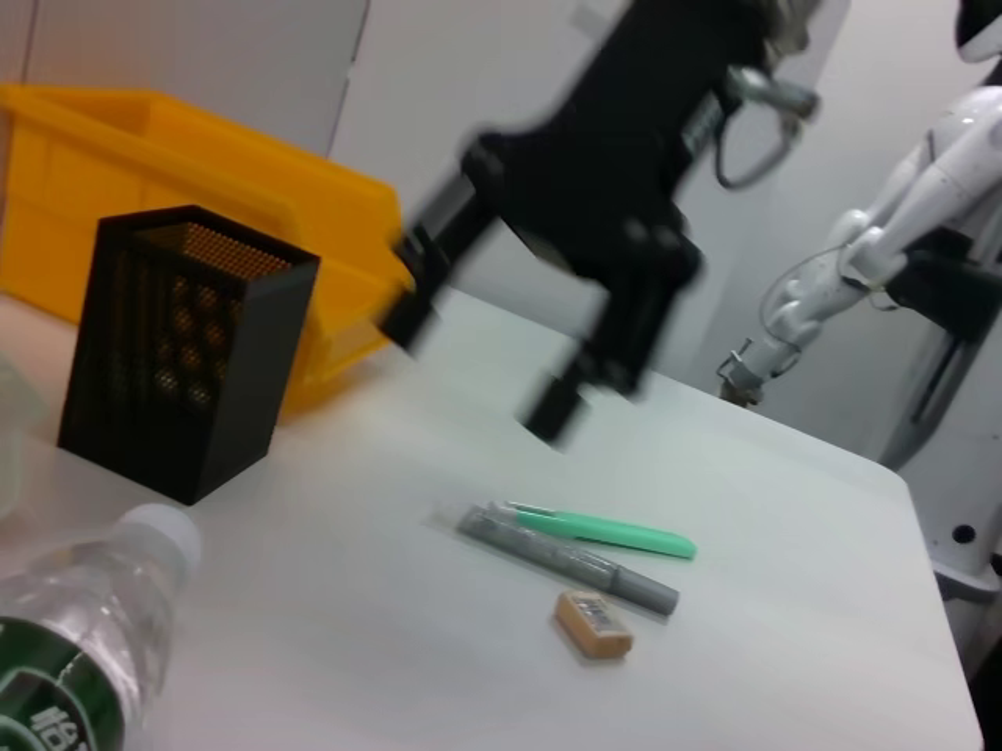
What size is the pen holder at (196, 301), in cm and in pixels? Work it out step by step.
Real size ≈ 13.3 cm
Opposite edges: (143, 484), (217, 215)
Size in the image = √((217 − 143)² + (484 − 215)²) = 279 px
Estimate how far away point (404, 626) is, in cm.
39.9
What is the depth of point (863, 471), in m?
0.794
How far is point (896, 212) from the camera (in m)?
1.953
